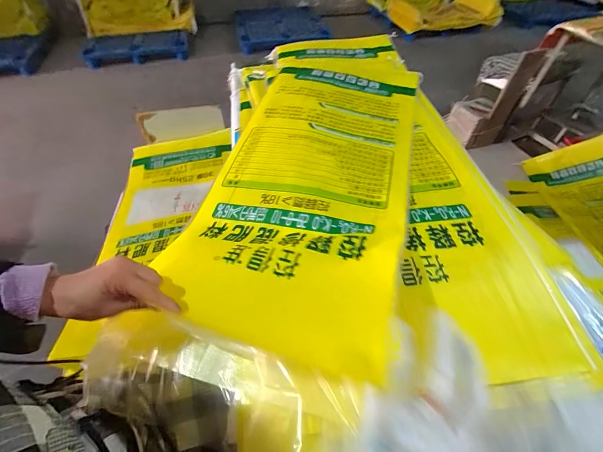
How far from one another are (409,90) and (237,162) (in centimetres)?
51.3

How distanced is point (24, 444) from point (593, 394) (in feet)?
1.89

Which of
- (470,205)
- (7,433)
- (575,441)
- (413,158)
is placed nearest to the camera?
(7,433)

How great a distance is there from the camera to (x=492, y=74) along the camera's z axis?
5.427 ft

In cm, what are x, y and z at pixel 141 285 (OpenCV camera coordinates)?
(-19.1, 7.1, 35.3)

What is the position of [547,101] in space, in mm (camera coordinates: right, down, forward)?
(1489, -755, 1794)

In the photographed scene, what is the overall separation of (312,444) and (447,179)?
49.8cm

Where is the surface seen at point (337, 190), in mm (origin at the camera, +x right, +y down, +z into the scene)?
(66, -65, 547)

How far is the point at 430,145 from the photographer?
0.65 meters

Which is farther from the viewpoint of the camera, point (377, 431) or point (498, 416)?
point (498, 416)

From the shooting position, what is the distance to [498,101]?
144.8cm

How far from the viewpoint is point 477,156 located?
1582mm

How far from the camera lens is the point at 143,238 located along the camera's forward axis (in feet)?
2.61

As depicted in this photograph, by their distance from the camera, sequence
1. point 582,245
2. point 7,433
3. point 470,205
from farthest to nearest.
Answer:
point 582,245 > point 470,205 > point 7,433

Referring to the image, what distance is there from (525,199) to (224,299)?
1.53 metres

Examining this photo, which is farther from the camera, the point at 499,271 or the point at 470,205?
the point at 470,205

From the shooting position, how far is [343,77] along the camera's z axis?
2.699 ft

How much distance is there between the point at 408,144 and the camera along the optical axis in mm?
654

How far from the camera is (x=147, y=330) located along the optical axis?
379 mm

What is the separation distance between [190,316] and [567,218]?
1.59 metres

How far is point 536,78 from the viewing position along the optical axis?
4.837 feet

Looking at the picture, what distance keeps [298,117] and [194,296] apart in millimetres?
478

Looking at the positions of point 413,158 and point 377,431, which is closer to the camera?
point 377,431
